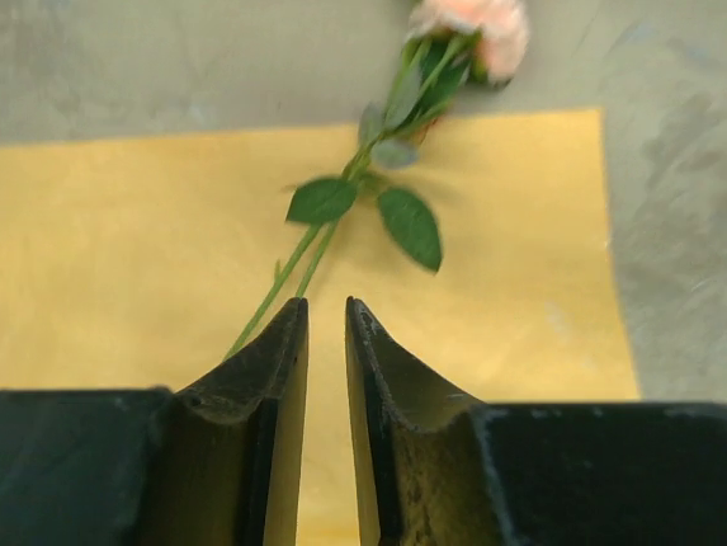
(1) How much do the fingers need to go left or right to get in line with the orange paper sheet at x=108, y=263?
Solution: left: 15.5 cm
(2) Please estimate how far the orange paper sheet at x=108, y=263 lies ahead of the gripper tips along its pointing axis.
Solution: approx. 13.3 cm
